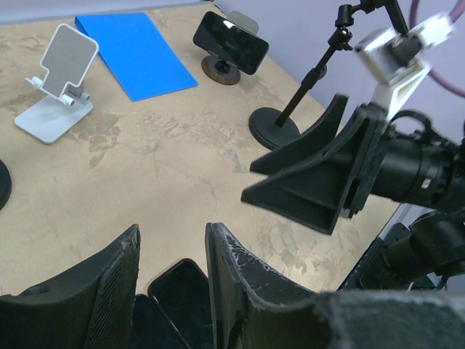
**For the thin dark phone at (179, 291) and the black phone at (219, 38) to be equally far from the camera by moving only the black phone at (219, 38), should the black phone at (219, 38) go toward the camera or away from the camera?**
toward the camera

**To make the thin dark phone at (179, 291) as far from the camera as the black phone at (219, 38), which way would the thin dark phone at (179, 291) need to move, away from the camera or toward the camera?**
away from the camera

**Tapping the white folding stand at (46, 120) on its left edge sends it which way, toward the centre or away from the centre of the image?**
toward the centre

